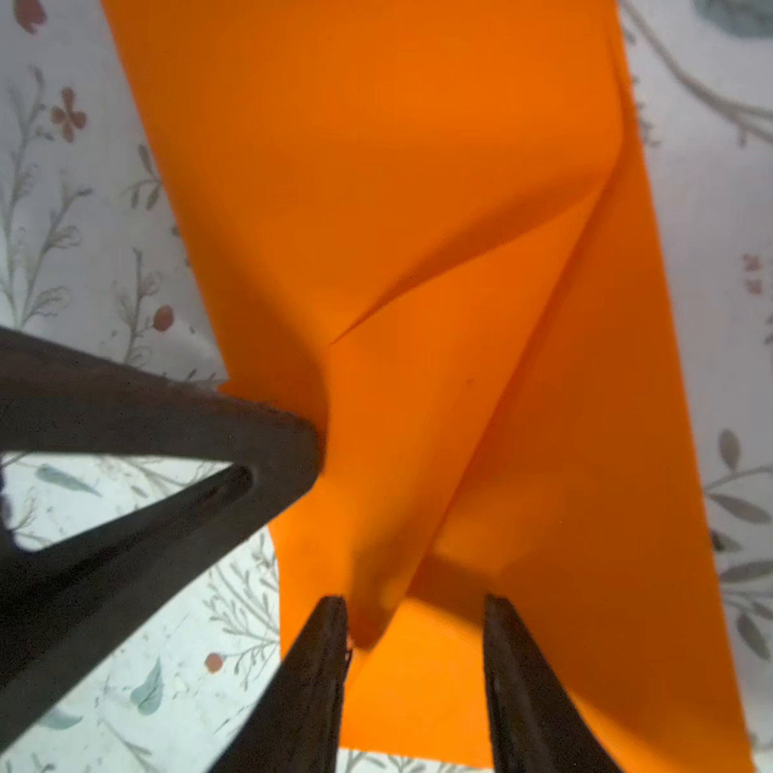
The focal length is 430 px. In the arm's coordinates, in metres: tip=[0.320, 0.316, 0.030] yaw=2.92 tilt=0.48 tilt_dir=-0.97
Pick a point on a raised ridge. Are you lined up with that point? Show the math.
Raised ridge: at (475, 429)
Where the gripper would land: (424, 597)
Offset right in the picture ≈ 0.012 m
Offset up in the picture ≈ 0.040 m
Picture right, in the arm's axes = (cos(yaw), sin(yaw)) = (cos(2.92), sin(2.92)) = (-0.976, 0.220)
Picture up, in the arm's axes = (-sin(yaw), cos(yaw)) = (-0.220, -0.976)
Move = offset right * picture right + offset up * picture up = 0.012 * (-0.976, 0.220) + 0.040 * (-0.220, -0.976) = (-0.021, -0.036) m
Target = tip + move = (0.320, 0.316) + (-0.021, -0.036) = (0.299, 0.280) m
Distance to move = sqrt((-0.021)^2 + (-0.036)^2) = 0.042 m
Lined up (within 0.02 m)? 0.042 >= 0.02, so no
